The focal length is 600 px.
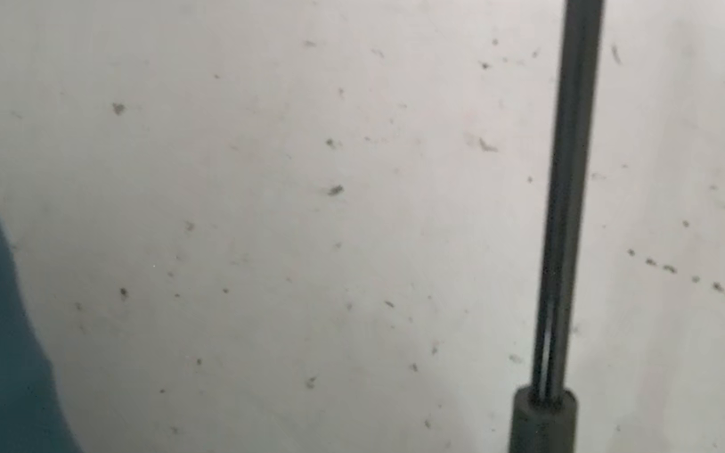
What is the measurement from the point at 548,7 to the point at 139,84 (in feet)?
0.28

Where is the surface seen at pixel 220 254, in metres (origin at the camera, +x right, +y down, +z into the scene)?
(-0.027, 0.006, 0.133)

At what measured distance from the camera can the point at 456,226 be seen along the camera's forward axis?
0.365 ft

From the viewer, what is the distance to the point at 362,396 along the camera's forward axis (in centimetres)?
11.9

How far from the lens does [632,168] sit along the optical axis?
3.82 inches

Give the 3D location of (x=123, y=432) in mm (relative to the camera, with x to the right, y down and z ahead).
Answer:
(-49, 42, 143)

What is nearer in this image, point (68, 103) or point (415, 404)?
point (415, 404)

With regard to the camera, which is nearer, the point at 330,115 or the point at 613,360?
the point at 613,360

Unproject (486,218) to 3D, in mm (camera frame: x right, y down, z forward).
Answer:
(23, -1, 109)

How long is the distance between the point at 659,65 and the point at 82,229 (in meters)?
0.12

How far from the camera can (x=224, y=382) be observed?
0.13 metres

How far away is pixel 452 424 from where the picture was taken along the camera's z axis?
111 mm

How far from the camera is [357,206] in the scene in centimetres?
12.0

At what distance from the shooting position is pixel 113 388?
14.4cm

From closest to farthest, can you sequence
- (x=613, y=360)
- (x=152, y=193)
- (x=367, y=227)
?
(x=613, y=360)
(x=367, y=227)
(x=152, y=193)

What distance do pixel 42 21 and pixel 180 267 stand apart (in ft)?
0.20

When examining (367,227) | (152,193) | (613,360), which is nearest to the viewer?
(613,360)

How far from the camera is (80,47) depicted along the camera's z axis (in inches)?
5.87

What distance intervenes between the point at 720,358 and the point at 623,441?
0.072 feet

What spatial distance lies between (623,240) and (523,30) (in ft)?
0.13

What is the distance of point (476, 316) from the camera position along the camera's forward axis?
0.11 m
